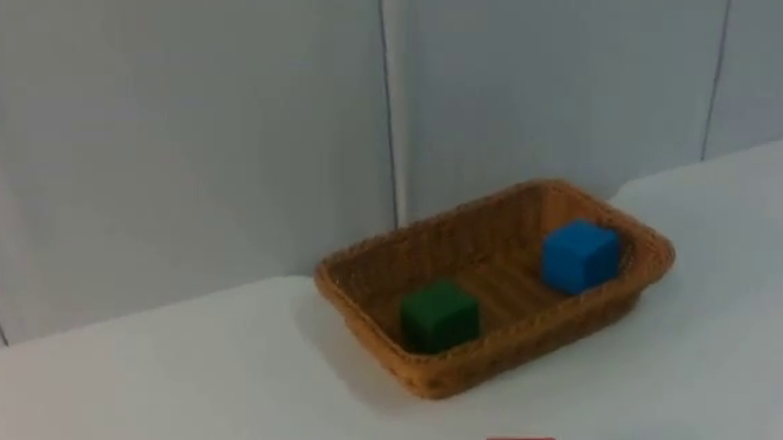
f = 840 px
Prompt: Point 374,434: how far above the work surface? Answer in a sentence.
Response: Measured up from the work surface, point 374,434 is at 0.0 inches.

